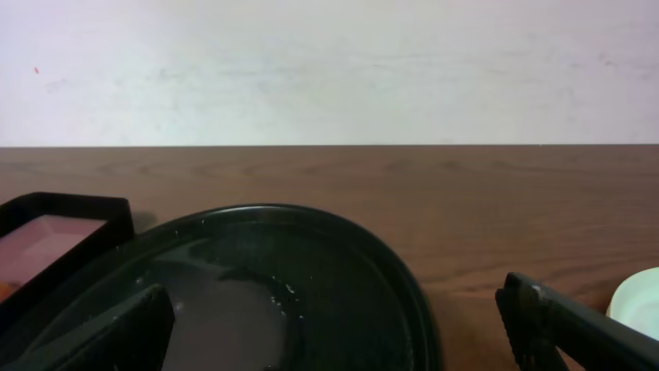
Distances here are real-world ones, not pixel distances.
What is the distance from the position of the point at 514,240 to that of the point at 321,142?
14.62 inches

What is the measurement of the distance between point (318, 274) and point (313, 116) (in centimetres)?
34.8

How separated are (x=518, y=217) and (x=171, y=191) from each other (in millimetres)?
488

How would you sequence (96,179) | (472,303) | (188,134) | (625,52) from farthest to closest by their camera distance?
1. (188,134)
2. (96,179)
3. (625,52)
4. (472,303)

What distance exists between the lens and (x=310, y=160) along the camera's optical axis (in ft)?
1.89

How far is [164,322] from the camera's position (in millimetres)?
93

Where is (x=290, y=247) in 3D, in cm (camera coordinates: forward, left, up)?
(37.3, 4.0, -7.1)

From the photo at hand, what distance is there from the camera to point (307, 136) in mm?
631

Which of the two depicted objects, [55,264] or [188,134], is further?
[188,134]

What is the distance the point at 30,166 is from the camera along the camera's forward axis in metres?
0.65

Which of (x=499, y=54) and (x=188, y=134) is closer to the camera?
(x=499, y=54)

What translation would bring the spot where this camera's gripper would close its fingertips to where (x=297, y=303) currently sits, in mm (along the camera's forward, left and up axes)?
(211, 27, -75)

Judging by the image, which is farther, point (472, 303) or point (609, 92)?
point (609, 92)

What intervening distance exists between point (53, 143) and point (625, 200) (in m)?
1.04

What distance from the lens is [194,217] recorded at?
41.5 centimetres

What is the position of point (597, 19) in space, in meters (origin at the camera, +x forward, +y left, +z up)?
(0.470, -0.385, 0.234)

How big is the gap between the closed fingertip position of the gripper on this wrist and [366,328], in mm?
205

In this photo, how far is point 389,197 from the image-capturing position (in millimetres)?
456

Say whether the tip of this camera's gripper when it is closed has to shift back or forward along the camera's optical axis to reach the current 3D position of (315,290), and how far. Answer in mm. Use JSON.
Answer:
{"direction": "forward", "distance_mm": 224}

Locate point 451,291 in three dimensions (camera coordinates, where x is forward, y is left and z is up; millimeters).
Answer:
(309, -116, -99)

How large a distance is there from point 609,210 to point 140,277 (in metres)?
0.54

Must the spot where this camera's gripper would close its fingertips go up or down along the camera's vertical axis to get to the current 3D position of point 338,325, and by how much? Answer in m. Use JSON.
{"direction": "down", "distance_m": 0.085}

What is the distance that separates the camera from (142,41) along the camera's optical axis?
594 mm

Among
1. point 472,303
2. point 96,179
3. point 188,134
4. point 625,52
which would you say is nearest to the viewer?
point 472,303

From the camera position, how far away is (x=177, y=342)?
0.28 m

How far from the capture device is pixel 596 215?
38.9 centimetres

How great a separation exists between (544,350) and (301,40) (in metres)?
0.55
